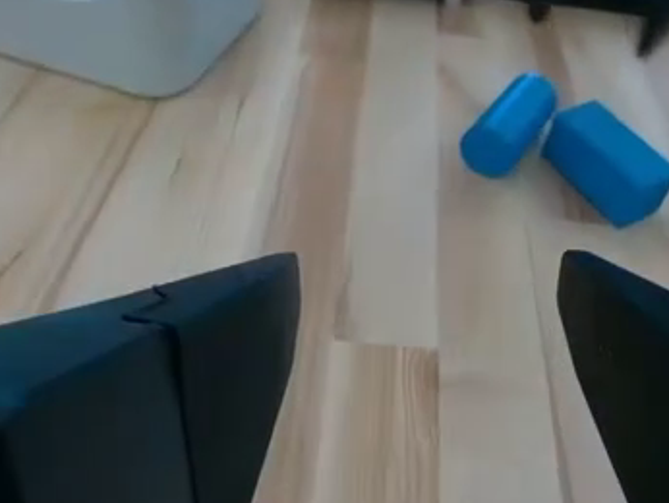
Hey, is the blue block at (600, 155) within 10 centimeters of your fingertips right now?
No
How deep is the cylinder at (505, 130) relative to the fingertips, in the gripper's pointing direction?
20.9 centimeters
Gripper pointing at the cylinder at (505, 130) with under 4 centimeters of offset from its axis?
No
